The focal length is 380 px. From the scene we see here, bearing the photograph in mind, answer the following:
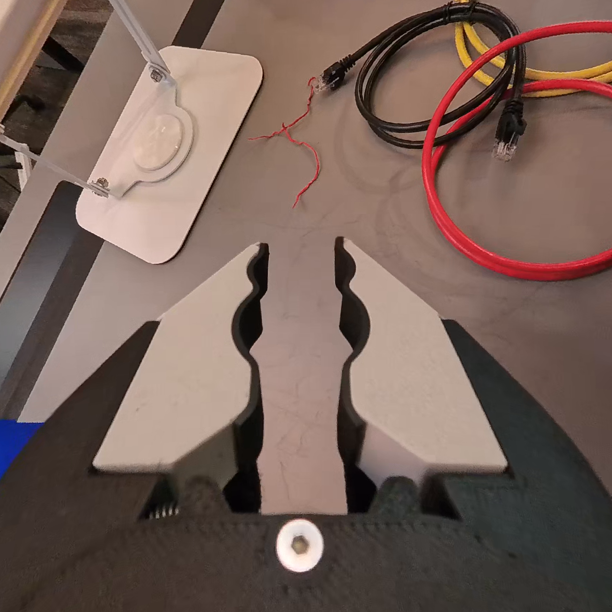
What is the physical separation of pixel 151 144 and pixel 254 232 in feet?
0.531

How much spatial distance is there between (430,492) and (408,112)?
298 mm

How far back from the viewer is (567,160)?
0.243 m

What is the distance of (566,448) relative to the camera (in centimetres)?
6.7

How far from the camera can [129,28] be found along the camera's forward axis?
32.1cm

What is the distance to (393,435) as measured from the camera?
0.068m

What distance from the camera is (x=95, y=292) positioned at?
38.6cm

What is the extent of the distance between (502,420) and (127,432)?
6.8 cm

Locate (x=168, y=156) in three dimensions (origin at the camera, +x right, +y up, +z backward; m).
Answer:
(-0.137, 0.150, -0.365)

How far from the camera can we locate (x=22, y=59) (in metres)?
0.227

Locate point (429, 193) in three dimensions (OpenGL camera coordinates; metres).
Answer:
(0.079, 0.073, -0.239)

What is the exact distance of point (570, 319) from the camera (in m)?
0.229

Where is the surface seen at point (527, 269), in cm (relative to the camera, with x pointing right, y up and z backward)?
(13.3, 2.2, -22.7)

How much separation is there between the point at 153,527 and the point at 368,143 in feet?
0.995

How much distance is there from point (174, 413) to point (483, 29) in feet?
1.153

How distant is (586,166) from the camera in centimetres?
23.8

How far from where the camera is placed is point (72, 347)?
38.4 centimetres
